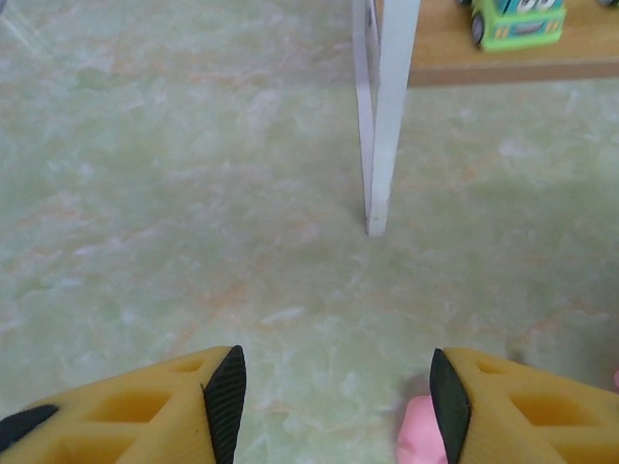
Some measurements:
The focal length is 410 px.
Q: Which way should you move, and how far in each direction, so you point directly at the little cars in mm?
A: right by 60 millimetres; up by 66 millimetres
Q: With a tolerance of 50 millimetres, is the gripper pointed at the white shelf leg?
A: yep
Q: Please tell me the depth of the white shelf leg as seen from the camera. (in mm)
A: 169 millimetres
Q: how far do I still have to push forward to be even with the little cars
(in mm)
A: 93 millimetres
